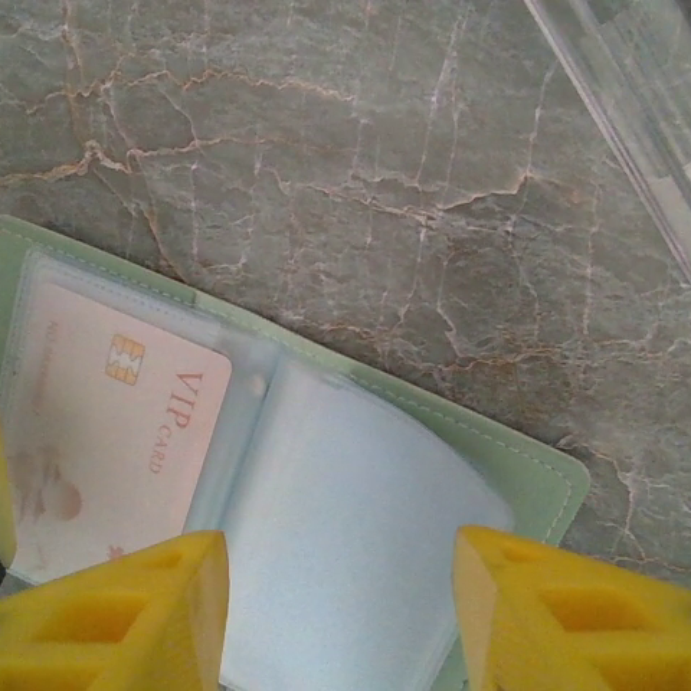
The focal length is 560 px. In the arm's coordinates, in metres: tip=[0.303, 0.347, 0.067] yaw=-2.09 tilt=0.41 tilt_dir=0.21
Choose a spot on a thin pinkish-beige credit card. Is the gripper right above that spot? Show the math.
Thin pinkish-beige credit card: pixel (114, 399)
Going straight down, the gripper lands at: (386, 463)
Error right in the picture: about -0.068 m
Error up in the picture: about 0.013 m
Picture right, in the arm's axes = (cos(yaw), sin(yaw)) = (cos(-2.09), sin(-2.09)) = (-0.496, -0.868)
Picture up, in the arm's axes = (-sin(yaw), cos(yaw)) = (0.868, -0.496)
Move = error right * picture right + error up * picture up = -0.068 * (-0.496, -0.868) + 0.013 * (0.868, -0.496) = (0.045, 0.053) m
Goal = tip + move = (0.303, 0.347) + (0.045, 0.053) = (0.348, 0.400) m
Distance to move = sqrt(0.045^2 + 0.053^2) = 0.070 m
Lined up (within 0.02 m)? 0.070 >= 0.02, so no
